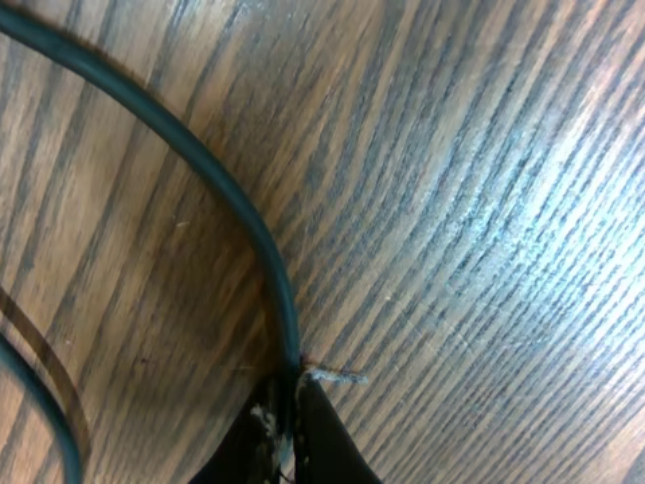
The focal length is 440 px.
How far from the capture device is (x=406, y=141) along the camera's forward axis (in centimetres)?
7.6

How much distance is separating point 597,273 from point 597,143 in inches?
1.02

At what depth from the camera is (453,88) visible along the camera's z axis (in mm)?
73

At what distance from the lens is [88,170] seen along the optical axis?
7.5 cm

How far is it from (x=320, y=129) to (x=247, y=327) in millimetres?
42

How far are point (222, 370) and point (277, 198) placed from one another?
0.133 ft

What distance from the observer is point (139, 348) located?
0.090 metres

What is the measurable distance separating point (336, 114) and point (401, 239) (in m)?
0.026

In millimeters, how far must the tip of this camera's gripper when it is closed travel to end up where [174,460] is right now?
35

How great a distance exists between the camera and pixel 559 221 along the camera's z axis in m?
0.083

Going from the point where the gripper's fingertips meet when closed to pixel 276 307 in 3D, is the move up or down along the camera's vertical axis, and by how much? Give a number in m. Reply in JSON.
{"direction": "up", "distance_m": 0.021}

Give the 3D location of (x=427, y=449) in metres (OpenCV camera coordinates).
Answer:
(0.025, 0.049, 0.104)

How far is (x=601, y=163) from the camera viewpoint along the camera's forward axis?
8.0 centimetres

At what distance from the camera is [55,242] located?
0.263ft

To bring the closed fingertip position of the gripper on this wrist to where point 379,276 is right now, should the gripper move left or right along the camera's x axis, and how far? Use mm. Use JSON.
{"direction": "right", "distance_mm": 18}

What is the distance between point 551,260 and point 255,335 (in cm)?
6.0

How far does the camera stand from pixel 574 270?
8.7 cm

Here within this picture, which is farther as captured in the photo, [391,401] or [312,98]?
[391,401]

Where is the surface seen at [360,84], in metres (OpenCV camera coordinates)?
(0.006, -0.026, 0.072)

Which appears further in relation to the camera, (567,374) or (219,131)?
(567,374)

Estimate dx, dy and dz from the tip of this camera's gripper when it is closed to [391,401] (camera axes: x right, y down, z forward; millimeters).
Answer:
(22, 1, 3)

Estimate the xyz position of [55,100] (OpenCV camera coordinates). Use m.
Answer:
(-0.045, -0.024, 0.071)

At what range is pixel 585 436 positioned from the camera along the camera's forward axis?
10.4 centimetres

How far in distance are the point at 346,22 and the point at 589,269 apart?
0.214 ft
